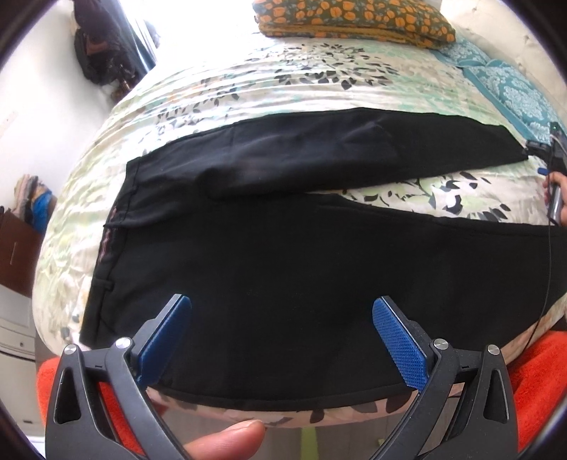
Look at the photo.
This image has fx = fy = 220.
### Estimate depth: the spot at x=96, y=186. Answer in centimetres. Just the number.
37.0

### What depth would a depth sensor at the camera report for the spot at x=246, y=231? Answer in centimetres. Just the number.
23.2

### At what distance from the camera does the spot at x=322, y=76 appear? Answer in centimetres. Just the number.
43.9

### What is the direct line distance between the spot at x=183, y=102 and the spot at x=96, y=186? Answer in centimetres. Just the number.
30.2

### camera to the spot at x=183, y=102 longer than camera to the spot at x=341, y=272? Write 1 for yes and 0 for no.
1

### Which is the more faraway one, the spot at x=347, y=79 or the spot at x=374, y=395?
spot at x=347, y=79

